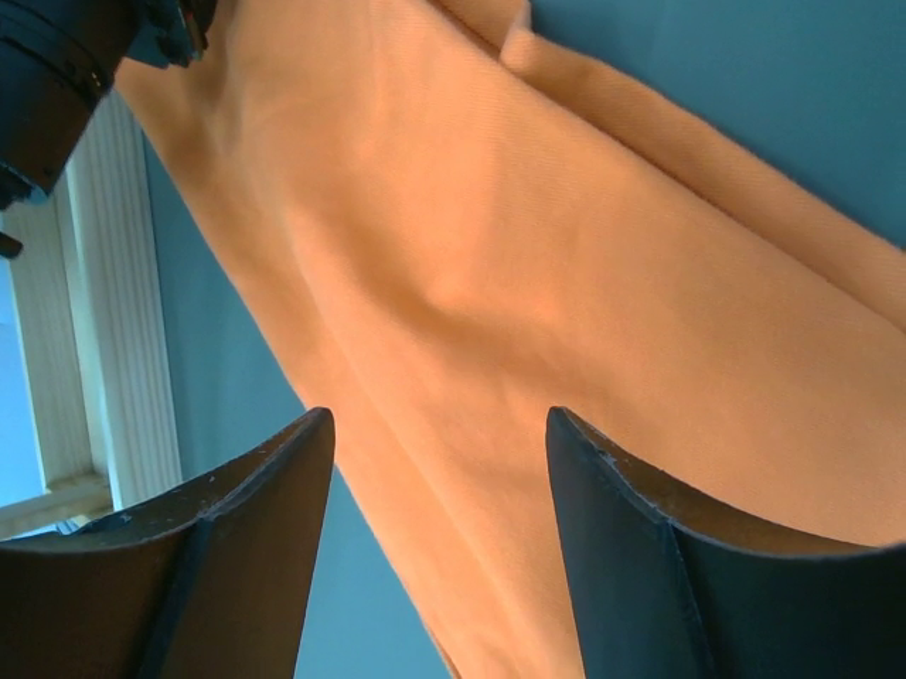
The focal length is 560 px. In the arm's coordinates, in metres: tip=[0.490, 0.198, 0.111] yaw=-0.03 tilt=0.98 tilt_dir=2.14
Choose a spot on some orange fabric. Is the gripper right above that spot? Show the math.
Orange fabric: pixel (470, 232)
Going straight down, the gripper lands at: (564, 383)
Error right in the picture ≈ -0.037 m
Error up in the picture ≈ 0.056 m
Picture right, in the arm's axes = (cos(yaw), sin(yaw)) = (cos(-0.03), sin(-0.03)) = (1.000, -0.030)
Picture up, in the arm's axes = (-sin(yaw), cos(yaw)) = (0.030, 1.000)
Move = error right * picture right + error up * picture up = -0.037 * (1.000, -0.030) + 0.056 * (0.030, 1.000) = (-0.035, 0.057) m
Target = tip + move = (0.490, 0.198) + (-0.035, 0.057) = (0.455, 0.255) m
Length of the move = sqrt((-0.035)^2 + 0.057^2) = 0.067 m
Lined up (within 0.02 m)? 0.067 >= 0.02, so no
